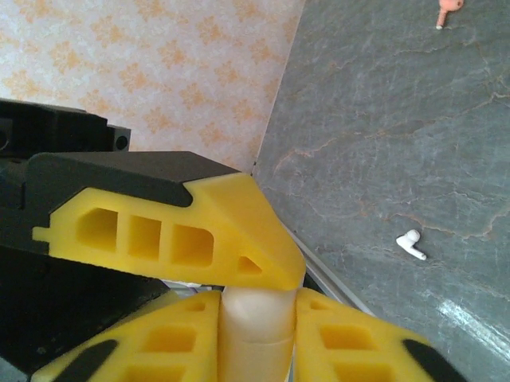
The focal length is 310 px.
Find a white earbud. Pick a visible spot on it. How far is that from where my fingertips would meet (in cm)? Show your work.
Where the fingertips would meet: pixel (259, 305), depth ≈ 9.3 cm
White earbud: pixel (409, 239), depth ≈ 31.2 cm
Forward = object depth − fingertip depth = 31.2 − 9.3 = 21.9 cm
Right of the fingertips ≈ 15.2 cm
Down from the fingertips ≈ 1.6 cm
Total distance = √(forward² + right² + down²) = √(21.9² + 15.2² + 1.6²) = 26.7 cm
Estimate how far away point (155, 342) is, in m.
0.071
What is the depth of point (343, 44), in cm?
48.4
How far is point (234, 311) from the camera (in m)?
0.076
